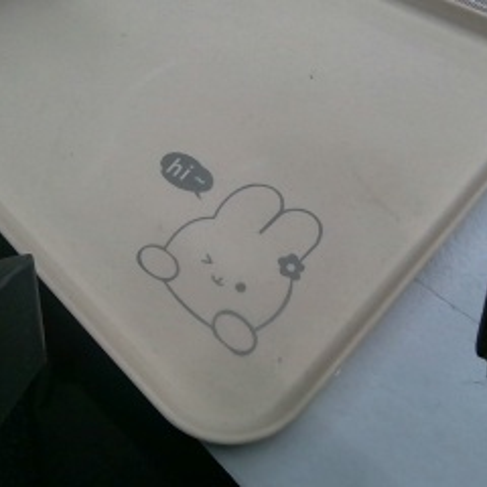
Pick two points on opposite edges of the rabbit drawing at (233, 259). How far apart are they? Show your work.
Actual size ~ 6.6 cm
Edge pixels: (187, 308), (285, 205)
Size in pixels = sqrt((285 - 187)**2 + (308 - 205)**2) = 142 px
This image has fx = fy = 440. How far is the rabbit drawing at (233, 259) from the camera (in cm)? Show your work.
Depth = focal length * actual size / size in pixels = 440 * 6.6 / 142 = 20.5 cm
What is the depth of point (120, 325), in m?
0.19
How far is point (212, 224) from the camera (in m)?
0.21
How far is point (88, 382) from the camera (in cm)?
18.4
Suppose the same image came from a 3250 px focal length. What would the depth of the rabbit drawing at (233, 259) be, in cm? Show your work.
Depth = focal length * actual size / size in pixels = 3250 * 6.6 / 142 = 151.1 cm
